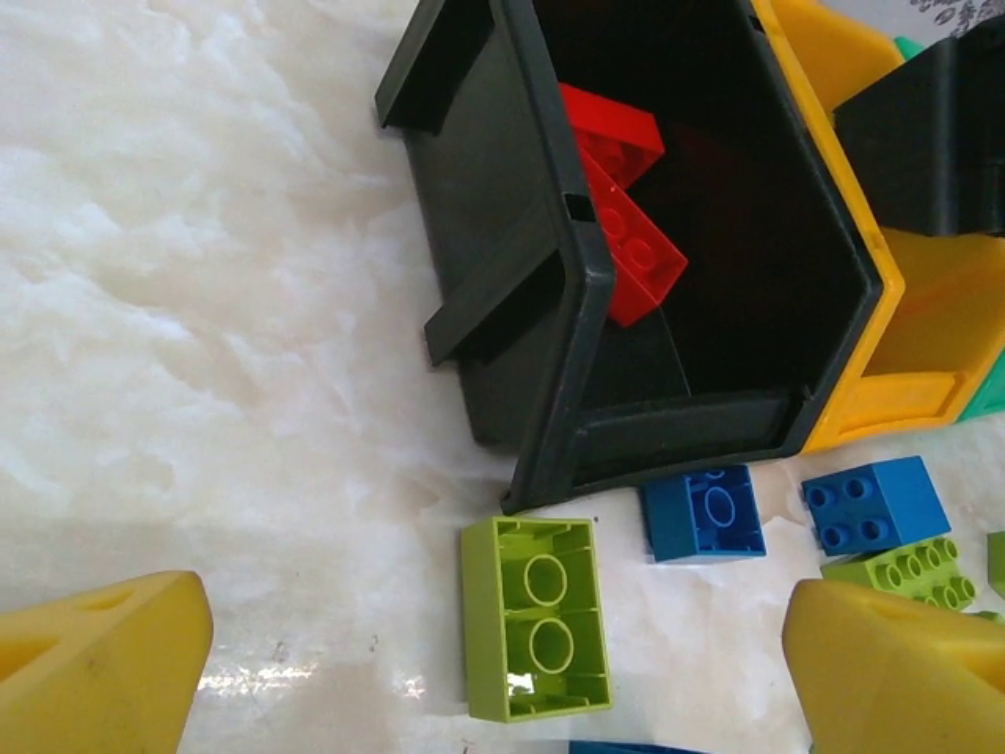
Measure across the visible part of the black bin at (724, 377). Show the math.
Actual span ≈ 12.9 cm
Opposite edges: (435, 264), (831, 179)
Span in the image = sqrt((831 - 435)^2 + (264 - 179)^2) = 405 px
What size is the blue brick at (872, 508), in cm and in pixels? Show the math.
Actual span ≈ 4.9 cm
Opposite edges: (816, 523), (934, 492)
Span in the image = sqrt((934 - 816)^2 + (523 - 492)^2) = 122 px
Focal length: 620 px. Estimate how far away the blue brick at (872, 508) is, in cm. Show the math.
Depth = focal length * actual span / span in the image = 620 * 4.9 / 122 = 24.9 cm
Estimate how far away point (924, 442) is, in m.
0.324
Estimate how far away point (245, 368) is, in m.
0.166
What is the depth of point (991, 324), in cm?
26.9
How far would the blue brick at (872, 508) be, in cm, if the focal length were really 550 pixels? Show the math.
Depth = focal length * actual span / span in the image = 550 * 4.9 / 122 = 22.1 cm
